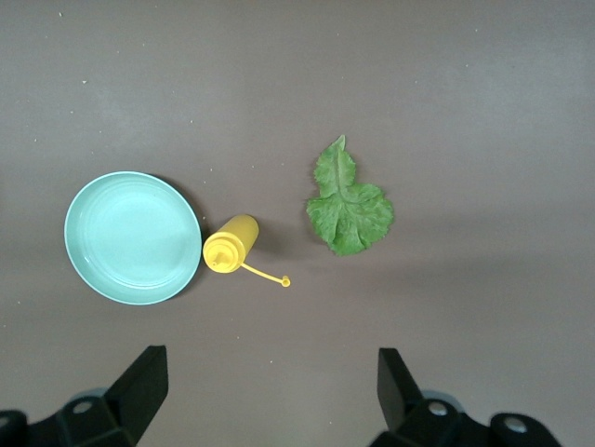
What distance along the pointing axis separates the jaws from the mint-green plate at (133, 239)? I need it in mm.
378 mm.
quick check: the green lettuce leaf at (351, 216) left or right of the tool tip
Right, no doubt.
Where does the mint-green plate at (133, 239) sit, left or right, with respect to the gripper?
Looks like left.
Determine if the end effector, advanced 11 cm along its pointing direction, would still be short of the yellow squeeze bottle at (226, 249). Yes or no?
Yes
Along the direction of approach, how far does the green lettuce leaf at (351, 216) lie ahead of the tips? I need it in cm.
Approximately 36.9 cm.
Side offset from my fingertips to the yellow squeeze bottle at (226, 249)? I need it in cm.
6.7 cm left, roughly.
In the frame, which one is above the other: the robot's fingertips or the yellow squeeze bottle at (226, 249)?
The yellow squeeze bottle at (226, 249) appears above the robot's fingertips in the frame.
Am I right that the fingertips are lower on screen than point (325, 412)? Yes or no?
No.
